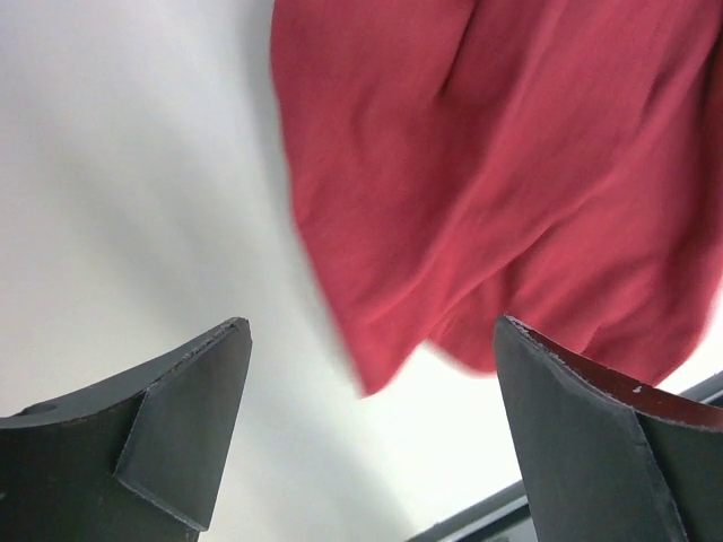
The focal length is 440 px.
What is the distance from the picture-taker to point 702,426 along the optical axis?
0.201 feet

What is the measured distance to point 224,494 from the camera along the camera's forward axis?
318mm

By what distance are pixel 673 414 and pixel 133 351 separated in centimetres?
28.7

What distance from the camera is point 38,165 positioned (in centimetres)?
23.8

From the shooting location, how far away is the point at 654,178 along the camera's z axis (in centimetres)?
27.5

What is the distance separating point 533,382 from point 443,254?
16.0cm

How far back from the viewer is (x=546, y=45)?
0.780ft

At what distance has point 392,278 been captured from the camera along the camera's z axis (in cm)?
25.9

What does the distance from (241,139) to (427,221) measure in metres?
0.115

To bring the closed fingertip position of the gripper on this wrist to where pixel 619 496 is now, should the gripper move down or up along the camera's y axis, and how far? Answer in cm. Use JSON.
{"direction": "down", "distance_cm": 1.9}

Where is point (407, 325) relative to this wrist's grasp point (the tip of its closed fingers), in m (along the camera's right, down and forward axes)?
(0.024, 0.015, 0.128)

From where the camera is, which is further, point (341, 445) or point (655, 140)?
point (341, 445)

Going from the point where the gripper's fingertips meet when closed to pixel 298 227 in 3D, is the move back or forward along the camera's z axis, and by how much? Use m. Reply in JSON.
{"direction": "forward", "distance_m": 0.101}

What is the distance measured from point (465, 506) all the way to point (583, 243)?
22.5 cm

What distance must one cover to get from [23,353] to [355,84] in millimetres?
257

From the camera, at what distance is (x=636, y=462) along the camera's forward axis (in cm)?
6.9

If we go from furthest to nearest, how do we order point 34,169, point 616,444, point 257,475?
point 257,475 > point 34,169 > point 616,444

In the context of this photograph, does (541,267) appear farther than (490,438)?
No

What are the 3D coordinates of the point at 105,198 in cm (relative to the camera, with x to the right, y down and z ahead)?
(-14.8, -4.2, 24.7)

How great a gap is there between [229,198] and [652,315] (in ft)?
0.945

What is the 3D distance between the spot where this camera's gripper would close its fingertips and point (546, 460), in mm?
66

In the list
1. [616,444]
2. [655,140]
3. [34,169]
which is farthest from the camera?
[655,140]

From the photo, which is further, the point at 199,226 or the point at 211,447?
the point at 199,226

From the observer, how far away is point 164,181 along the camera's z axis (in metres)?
0.248

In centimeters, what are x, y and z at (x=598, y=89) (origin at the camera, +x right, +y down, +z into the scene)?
(13.5, -10.7, 25.6)

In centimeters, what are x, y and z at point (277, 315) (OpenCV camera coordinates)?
(-5.7, 2.8, 28.1)

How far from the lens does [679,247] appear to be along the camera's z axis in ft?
0.938
